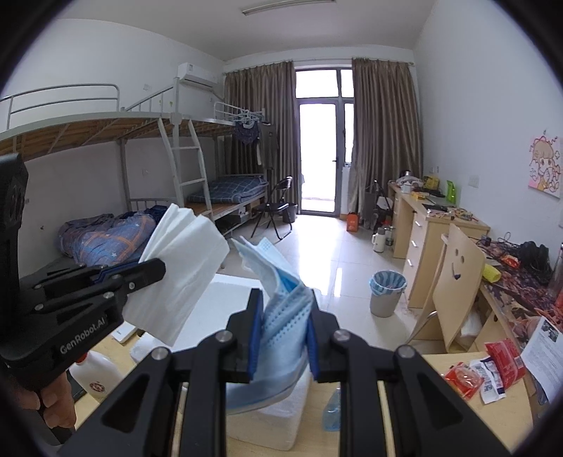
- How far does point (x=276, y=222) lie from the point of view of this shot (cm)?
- 326.9 centimeters
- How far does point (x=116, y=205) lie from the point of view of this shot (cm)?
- 188.9 centimeters
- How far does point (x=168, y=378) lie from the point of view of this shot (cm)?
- 5.5 centimeters
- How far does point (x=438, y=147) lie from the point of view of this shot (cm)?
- 192.9 centimeters
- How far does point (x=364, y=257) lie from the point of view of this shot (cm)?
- 221.6 centimeters
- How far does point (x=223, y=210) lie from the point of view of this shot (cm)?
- 240.8 centimeters
